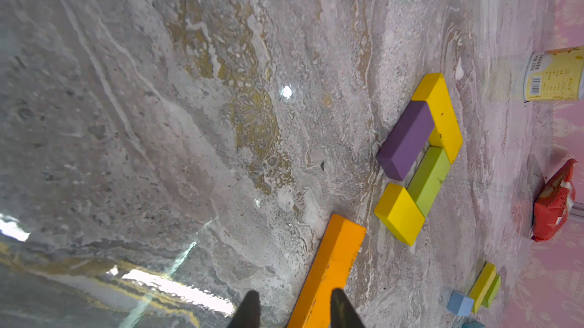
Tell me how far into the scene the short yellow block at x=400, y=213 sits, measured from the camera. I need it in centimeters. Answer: The depth is 20.6 centimeters.
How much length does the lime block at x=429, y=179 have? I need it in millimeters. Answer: That's around 59 millimeters.
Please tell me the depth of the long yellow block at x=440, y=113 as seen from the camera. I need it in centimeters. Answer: Around 21.3 centimeters.
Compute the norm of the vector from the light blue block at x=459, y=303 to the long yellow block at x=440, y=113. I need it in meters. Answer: About 0.303 meters.
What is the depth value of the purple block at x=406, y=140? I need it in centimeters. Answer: The camera is 18.9 centimeters from the purple block at x=406, y=140.
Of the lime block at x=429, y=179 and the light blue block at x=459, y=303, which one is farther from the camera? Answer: The light blue block, by depth.
